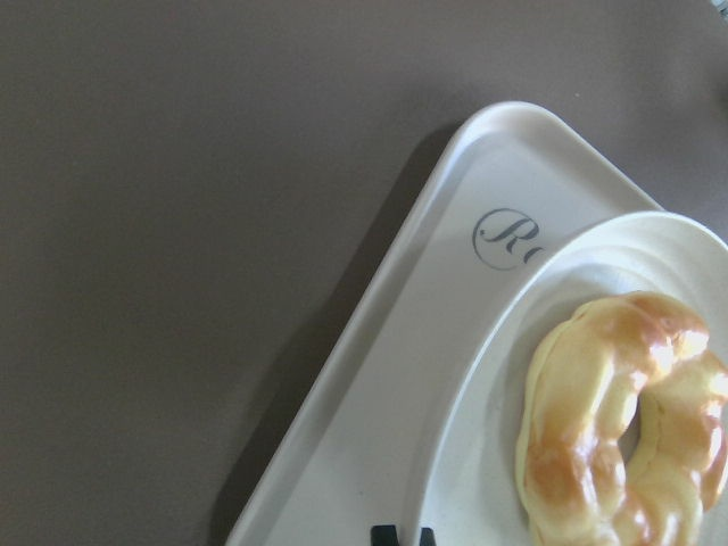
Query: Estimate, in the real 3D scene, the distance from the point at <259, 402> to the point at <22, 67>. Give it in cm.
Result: 12.3 centimetres or so.
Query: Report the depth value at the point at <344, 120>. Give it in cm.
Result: The point at <344, 120> sits about 19.0 centimetres away.
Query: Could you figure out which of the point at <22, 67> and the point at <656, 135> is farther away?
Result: That's the point at <656, 135>.
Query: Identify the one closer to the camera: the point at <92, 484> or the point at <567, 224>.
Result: The point at <92, 484> sits closer.
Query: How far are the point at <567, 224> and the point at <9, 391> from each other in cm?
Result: Somewhere around 20.9 centimetres.
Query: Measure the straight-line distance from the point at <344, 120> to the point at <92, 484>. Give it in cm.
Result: Looks like 14.3 centimetres.
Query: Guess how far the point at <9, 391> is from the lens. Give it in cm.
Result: It's about 14.9 centimetres away.
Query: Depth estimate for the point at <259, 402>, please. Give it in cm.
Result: I'd estimate 17.5 centimetres.
